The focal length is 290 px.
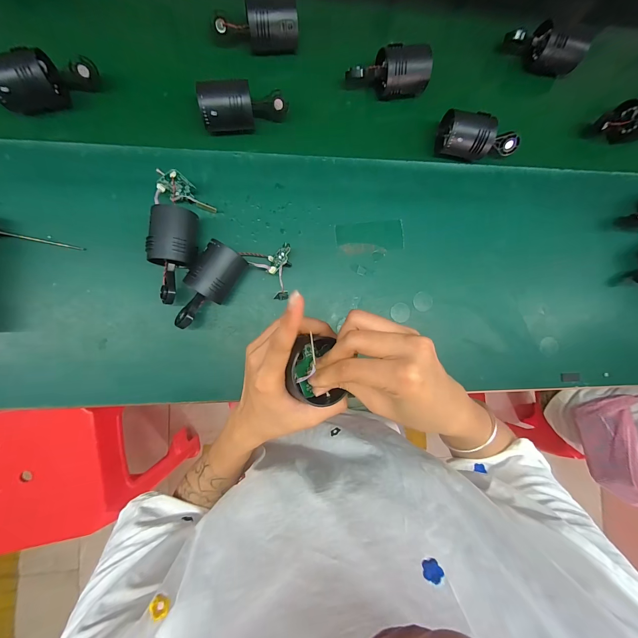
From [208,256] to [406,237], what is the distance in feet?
0.919

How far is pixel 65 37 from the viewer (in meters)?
0.542

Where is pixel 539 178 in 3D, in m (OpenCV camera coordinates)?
(0.347, -0.222, 0.462)

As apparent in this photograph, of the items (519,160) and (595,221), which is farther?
(519,160)

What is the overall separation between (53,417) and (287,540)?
0.652 meters

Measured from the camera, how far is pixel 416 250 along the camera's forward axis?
43.7 centimetres

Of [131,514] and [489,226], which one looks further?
[489,226]

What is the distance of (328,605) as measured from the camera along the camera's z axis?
18.0 centimetres

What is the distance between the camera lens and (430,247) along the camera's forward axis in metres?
0.440

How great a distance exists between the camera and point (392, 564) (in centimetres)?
20.0

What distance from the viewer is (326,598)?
184 millimetres

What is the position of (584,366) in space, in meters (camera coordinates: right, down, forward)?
(0.418, 0.076, 0.464)

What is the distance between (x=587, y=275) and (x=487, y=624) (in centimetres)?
50.9

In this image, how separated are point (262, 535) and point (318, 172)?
16.91 inches

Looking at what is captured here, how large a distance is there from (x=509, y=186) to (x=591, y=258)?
0.176m

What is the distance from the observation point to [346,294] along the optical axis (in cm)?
42.5

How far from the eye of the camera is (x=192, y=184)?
387mm

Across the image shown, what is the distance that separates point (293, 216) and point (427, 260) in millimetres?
209

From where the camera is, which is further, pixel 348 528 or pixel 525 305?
pixel 525 305

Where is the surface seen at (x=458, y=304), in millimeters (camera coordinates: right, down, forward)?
(209, -22, 440)

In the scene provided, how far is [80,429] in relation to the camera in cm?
61.9

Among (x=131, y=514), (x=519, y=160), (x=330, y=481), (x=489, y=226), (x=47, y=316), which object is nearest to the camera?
(x=330, y=481)

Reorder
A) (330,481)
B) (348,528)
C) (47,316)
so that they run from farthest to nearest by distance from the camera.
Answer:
(47,316) > (330,481) > (348,528)
